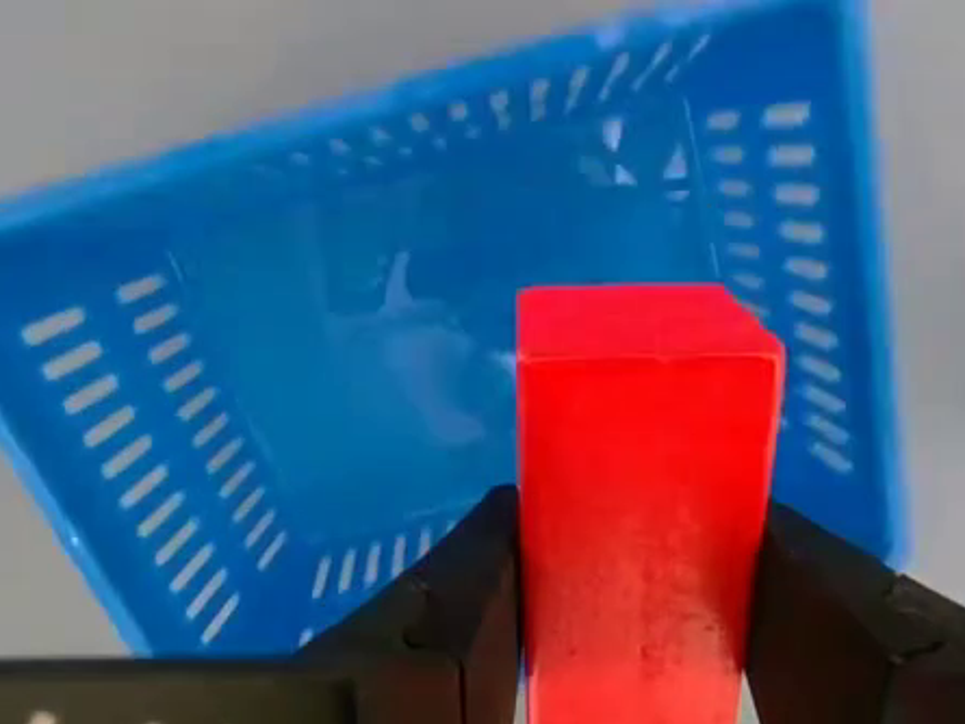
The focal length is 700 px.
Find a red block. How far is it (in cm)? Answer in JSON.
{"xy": [649, 360], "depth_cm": 6.9}
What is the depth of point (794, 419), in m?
0.14
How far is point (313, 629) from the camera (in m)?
0.16
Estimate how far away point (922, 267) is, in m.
0.17
